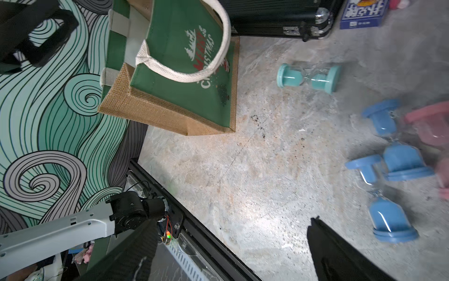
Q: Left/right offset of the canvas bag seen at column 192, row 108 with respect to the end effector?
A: 7 centimetres left
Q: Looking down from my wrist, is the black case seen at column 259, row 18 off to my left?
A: no
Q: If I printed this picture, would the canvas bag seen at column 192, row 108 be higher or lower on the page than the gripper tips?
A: higher
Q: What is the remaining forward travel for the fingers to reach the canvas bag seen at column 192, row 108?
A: ~23 centimetres
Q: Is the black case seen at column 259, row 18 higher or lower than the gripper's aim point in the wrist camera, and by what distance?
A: 15 centimetres up
